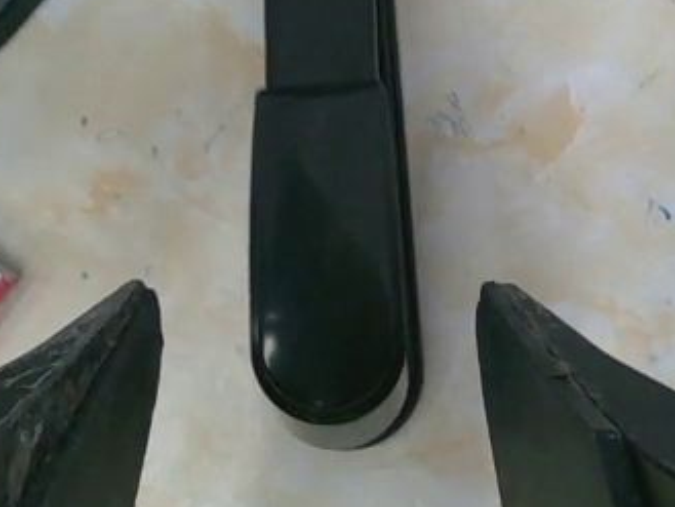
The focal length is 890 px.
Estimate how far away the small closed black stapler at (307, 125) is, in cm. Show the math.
Physical size ≈ 2.9 cm
Opposite edges: (252, 129), (401, 119)
Size in the image = √((401 − 252)² + (129 − 119)²) = 149 px
Depth = focal length × physical size ÷ size in the image = 890 × 2.9 ÷ 149 = 17.3 cm
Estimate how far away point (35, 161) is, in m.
0.232
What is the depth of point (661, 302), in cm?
21.4
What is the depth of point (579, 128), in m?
0.223
